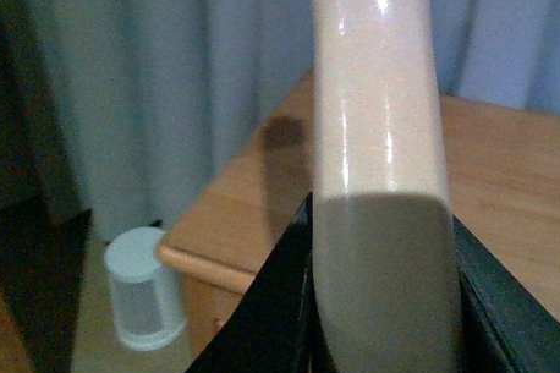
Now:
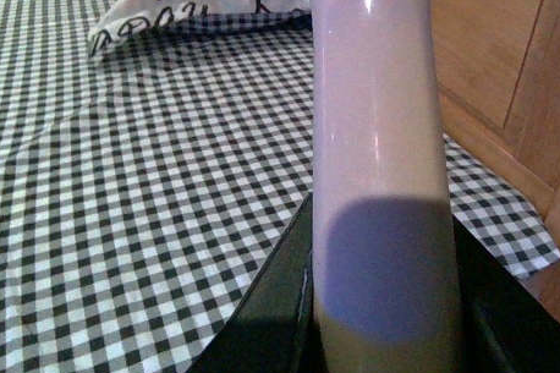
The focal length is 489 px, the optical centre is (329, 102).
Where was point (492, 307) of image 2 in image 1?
on the gripper
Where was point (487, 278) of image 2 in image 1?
on the gripper
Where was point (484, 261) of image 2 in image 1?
on the gripper
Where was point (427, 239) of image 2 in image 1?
on the gripper
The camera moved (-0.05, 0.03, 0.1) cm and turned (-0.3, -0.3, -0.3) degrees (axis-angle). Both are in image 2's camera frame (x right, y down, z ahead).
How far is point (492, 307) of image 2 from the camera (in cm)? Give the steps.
Match in image 1: it moves with the camera, so can't triangulate
Depth by eye ≈ 6.7 cm
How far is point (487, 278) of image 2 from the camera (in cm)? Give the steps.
Match in image 1: it moves with the camera, so can't triangulate
Depth by eye ≈ 7.3 cm
